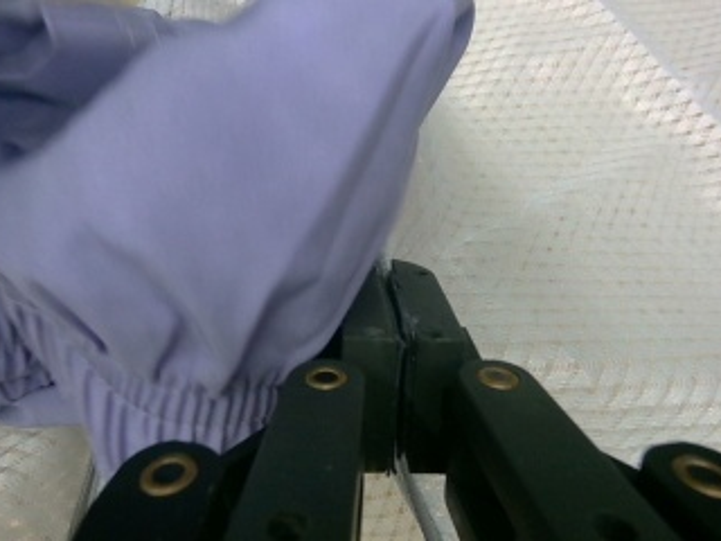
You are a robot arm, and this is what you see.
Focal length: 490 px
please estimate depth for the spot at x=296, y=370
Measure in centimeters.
7.2
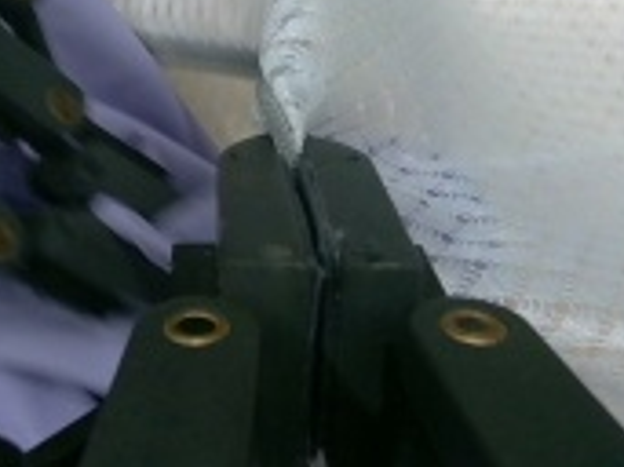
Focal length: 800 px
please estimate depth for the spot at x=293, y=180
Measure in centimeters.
10.4
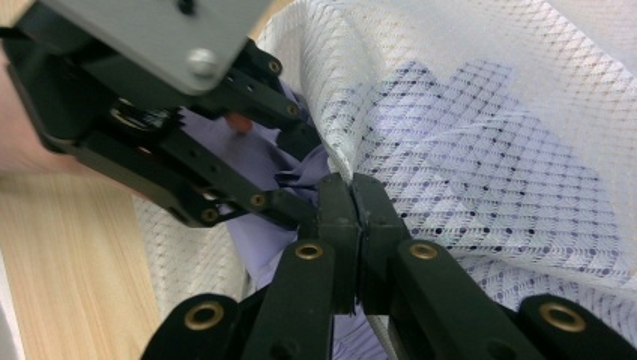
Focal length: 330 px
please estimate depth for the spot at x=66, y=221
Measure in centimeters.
23.3
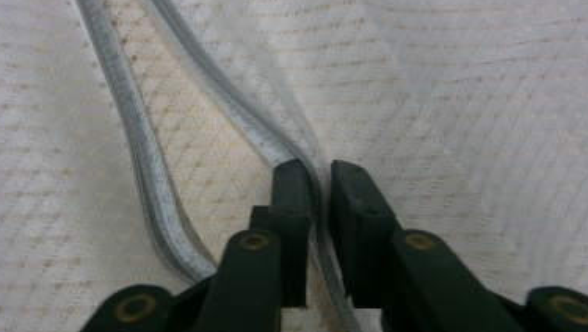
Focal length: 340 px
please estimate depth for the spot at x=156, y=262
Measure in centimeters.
9.8
